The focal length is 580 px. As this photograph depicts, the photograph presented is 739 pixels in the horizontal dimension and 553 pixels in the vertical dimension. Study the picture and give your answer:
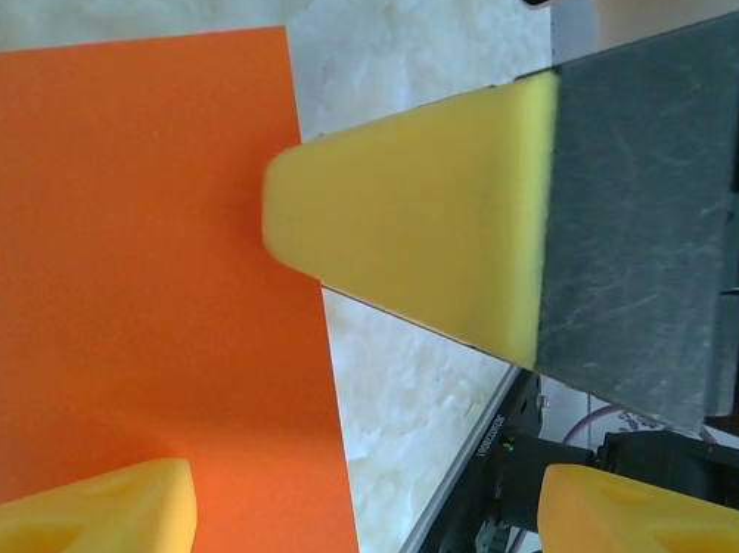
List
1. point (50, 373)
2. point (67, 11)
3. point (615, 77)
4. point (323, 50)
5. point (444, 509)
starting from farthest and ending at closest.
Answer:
1. point (444, 509)
2. point (323, 50)
3. point (67, 11)
4. point (50, 373)
5. point (615, 77)

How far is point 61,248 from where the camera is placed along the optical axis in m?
0.093

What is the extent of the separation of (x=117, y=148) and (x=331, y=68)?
0.456 feet

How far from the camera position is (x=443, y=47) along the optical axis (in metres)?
0.294

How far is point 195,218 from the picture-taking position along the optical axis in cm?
9.9

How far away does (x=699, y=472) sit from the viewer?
313 mm

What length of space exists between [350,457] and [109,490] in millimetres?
184

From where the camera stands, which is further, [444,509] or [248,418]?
[444,509]

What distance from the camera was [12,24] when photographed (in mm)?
121

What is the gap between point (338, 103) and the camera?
22.3 centimetres

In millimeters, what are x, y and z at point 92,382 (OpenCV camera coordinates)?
(-46, 18, 96)

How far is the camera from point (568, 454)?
1.197ft

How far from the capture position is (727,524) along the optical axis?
70mm

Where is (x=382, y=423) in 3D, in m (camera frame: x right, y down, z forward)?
(0.006, 0.070, 0.275)

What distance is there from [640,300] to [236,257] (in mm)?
64

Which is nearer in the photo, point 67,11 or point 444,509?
point 67,11

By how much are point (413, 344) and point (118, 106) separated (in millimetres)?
221

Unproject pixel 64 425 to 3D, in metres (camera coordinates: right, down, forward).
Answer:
(-0.051, 0.025, 0.096)

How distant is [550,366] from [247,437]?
2.40 inches

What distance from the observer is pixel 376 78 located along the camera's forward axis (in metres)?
0.244

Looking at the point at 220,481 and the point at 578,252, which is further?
the point at 220,481

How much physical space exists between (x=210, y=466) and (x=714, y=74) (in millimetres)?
96

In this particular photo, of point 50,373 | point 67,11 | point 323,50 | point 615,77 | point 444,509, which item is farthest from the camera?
point 444,509
